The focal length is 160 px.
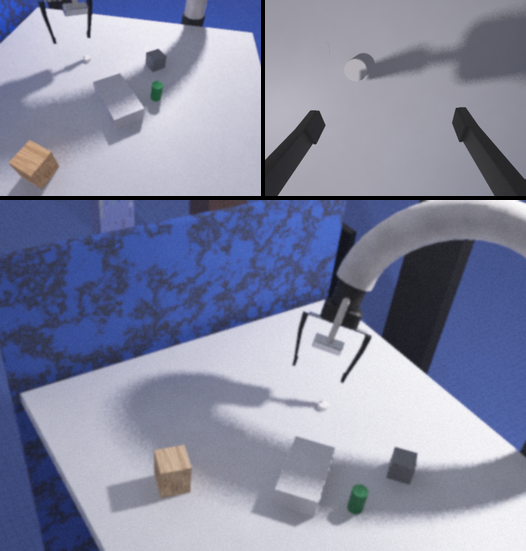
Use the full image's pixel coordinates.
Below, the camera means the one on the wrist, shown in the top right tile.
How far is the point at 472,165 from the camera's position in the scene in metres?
0.246

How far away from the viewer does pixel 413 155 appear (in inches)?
8.78

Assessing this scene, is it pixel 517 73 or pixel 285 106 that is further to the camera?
pixel 517 73

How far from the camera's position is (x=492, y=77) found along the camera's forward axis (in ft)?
0.660

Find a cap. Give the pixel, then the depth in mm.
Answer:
(355, 69), 162 mm

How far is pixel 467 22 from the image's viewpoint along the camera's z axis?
6.87 inches

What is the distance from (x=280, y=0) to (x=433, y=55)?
160mm

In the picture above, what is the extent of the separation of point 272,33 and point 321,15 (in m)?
0.051

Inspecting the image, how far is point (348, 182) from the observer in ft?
0.731

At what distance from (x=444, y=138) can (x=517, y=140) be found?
120 millimetres

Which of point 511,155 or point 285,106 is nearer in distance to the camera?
point 285,106

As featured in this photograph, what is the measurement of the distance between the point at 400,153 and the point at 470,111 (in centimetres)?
11.2

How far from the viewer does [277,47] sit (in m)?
0.157

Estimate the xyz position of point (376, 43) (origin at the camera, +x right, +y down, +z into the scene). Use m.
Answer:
(-0.020, -0.058, 0.168)

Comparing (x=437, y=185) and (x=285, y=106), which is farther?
(x=437, y=185)

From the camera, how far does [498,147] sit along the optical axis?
0.790 feet

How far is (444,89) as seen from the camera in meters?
0.197

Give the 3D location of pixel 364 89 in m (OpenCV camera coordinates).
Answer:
(-0.036, -0.009, 0.183)
